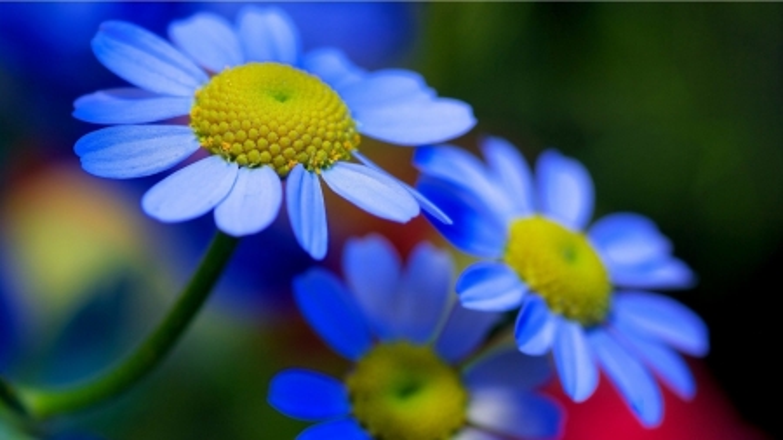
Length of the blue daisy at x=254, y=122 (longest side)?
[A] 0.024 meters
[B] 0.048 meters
A
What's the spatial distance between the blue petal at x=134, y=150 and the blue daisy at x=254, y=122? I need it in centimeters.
0.8 centimeters
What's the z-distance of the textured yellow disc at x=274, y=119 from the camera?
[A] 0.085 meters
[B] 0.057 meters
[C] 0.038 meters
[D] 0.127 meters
A
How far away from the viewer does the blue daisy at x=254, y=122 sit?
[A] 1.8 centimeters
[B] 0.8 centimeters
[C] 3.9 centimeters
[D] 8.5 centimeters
D
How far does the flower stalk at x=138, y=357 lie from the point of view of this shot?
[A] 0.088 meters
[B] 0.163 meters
A
